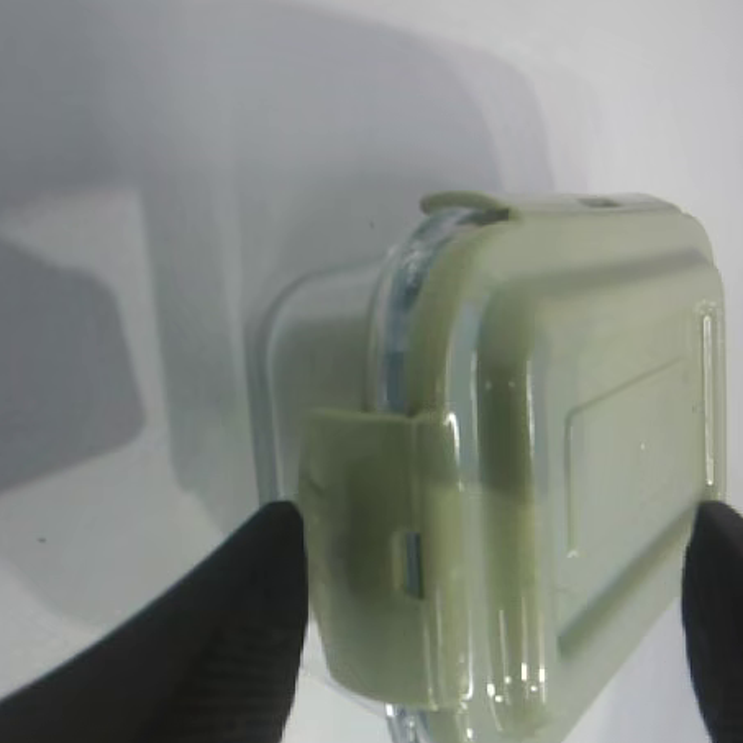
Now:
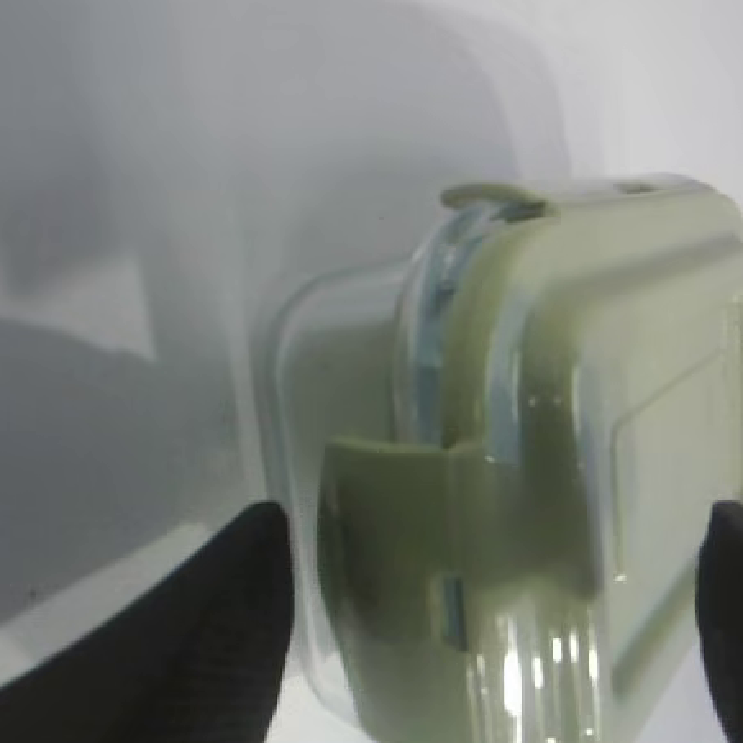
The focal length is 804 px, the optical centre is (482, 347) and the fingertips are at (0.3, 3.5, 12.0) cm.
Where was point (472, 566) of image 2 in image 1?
[430, 523]
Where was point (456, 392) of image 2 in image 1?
[419, 370]
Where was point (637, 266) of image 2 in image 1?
[594, 272]
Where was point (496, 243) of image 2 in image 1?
[460, 243]
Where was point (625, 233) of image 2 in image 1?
[584, 241]
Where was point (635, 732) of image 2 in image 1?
[587, 701]
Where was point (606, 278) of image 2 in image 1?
[563, 280]
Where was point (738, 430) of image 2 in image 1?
[698, 432]
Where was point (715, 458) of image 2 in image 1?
[673, 455]
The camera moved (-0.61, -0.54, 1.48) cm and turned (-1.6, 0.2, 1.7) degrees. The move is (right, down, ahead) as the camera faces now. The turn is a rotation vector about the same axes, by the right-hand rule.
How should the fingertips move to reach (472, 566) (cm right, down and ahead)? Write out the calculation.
Match in image 1: (430, 523)
Lens distortion: small
Corrected for the turn = (430, 523) rotated by (1.6, -0.2, -1.7) degrees = (432, 501)
Disparity in y = 501 - 566 = -65 px
Pixels from centre = 501 - 347 = 154 px
Depth = (focal length * move down - pixels from centre * move ahead) / disparity = (804 * (-0.54) - 154 * 1.48) / (-65) = (-434.16 - 227.92) / (-65) = -662.08 / (-65) = 10.2 cm
Right of the camera = (x - centre x) * depth / focal length = (472 - 482) * 10.2 / 804 = -0.1 cm
Down from the camera = (y - centre y) * depth / focal length = (566 - 347) * 10.2 / 804 = 2.8 cm
Offset = (right, down, depth) - fingertips = (-0.1, 2.8, 10.2) - (0.3, 3.5, 12.0) = (-0.4, -0.7, -1.8) cm
If I closed now, would that point be between the fingertips? maybe
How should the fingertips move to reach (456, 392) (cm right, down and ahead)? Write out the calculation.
Match in image 1: (419, 370)
Lens distortion: small
Corrected for the turn = (419, 370) rotated by (1.6, -0.2, -1.7) degrees = (417, 349)
Disparity in y = 349 - 392 = -43 px
Pixels from centre = 349 - 347 = 2 px
Depth = (focal length * move down - pixels from centre * move ahead) / disparity = (804 * (-0.54) - 2 * 1.48) / (-43) = (-434.16 - 2.96) / (-43) = -437.12 / (-43) = 10.2 cm
Right of the camera = (x - centre x) * depth / focal length = (456 - 482) * 10.2 / 804 = -0.3 cm
Down from the camera = (y - centre y) * depth / focal length = (392 - 347) * 10.2 / 804 = 0.6 cm
Offset = (right, down, depth) - fingertips = (-0.3, 0.6, 10.2) - (0.3, 3.5, 12.0) = (-0.6, -2.9, -1.8) cm
If I closed now, would that point be between the fingertips? no
